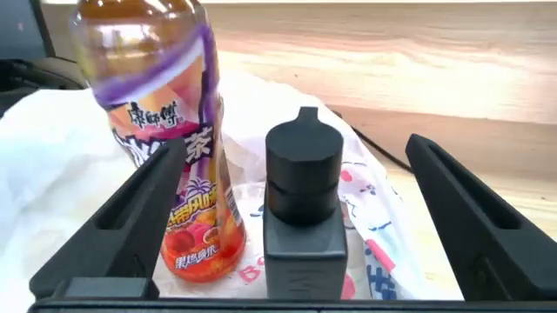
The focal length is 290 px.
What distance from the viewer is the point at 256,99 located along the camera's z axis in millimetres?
265

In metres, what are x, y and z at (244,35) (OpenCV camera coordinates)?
(-0.048, -0.175, 0.404)

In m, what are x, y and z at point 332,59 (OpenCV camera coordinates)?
(0.078, -0.137, 0.397)

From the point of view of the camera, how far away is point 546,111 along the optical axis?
0.367 meters

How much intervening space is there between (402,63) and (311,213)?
0.335 meters

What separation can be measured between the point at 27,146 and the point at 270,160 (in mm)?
172

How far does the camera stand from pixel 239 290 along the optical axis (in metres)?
0.207

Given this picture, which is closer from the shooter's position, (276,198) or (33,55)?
(276,198)

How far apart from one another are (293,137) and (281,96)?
0.160m

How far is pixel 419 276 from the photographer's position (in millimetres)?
176

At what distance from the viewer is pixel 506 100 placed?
37.2cm

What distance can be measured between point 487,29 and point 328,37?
0.612 feet

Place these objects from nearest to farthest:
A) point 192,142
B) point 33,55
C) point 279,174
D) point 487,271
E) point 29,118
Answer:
point 487,271 → point 279,174 → point 192,142 → point 29,118 → point 33,55

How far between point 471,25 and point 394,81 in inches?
4.07

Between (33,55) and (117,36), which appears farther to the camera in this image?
(33,55)

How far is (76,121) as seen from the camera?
192mm

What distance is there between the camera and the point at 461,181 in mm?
95

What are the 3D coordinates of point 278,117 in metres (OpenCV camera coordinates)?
(0.000, -0.037, 0.267)

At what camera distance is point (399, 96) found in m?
0.405

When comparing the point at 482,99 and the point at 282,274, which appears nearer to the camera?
the point at 282,274

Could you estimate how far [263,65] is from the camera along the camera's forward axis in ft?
1.398

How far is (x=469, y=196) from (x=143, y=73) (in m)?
0.131

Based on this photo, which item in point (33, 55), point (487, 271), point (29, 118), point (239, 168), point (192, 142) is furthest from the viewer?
point (33, 55)
